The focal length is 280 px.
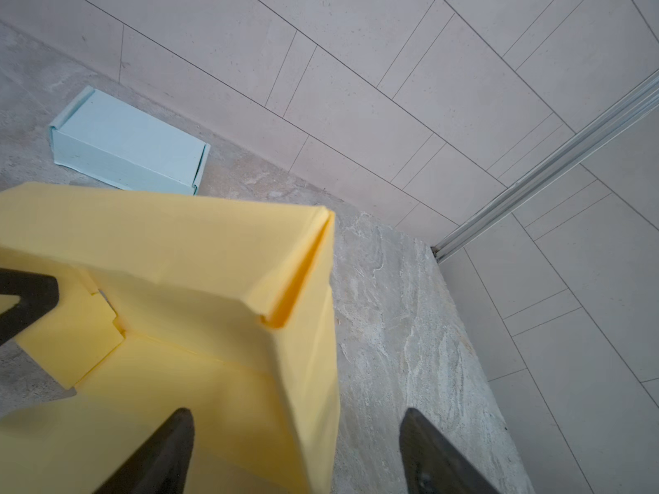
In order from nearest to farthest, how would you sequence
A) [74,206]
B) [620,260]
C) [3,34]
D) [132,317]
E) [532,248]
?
[74,206]
[132,317]
[3,34]
[620,260]
[532,248]

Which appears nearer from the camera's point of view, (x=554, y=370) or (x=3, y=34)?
(x=3, y=34)

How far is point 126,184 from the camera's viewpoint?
31.1 centimetres

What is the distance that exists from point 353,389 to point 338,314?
0.099m

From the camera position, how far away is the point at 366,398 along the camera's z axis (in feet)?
1.158

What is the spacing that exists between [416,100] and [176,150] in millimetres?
431

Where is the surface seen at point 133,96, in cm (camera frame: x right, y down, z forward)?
(-32.1, -22.9, 42.7)

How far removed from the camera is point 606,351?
0.503 metres

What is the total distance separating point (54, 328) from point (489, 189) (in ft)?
2.592

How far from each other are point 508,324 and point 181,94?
76.7cm

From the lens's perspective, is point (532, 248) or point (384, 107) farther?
point (532, 248)

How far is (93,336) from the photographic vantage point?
0.474ft

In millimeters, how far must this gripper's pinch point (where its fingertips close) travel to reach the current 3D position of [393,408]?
329

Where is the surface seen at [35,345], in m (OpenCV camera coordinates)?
(-0.149, 0.046, 0.118)

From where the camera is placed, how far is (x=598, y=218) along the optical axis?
0.584m

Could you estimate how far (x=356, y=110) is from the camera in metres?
0.550

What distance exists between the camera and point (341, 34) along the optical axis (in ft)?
1.543

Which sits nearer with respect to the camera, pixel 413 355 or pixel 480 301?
pixel 413 355

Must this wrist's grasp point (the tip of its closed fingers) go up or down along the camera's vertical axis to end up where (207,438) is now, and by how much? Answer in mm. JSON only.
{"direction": "down", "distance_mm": 42}

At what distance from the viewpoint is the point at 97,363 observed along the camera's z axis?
0.151 metres

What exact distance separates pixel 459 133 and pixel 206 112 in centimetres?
49.3

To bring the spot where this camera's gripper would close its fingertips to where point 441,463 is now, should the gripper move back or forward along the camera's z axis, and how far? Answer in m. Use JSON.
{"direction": "back", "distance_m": 0.020}

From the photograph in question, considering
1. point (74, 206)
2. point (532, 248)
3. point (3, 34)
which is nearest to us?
point (74, 206)

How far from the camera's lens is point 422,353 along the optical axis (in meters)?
0.480

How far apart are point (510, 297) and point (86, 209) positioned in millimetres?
734

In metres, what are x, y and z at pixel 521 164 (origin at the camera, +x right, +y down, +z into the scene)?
(0.403, -0.162, 0.674)

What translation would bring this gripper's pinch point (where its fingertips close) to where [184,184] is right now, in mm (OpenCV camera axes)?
(-166, -128, 237)
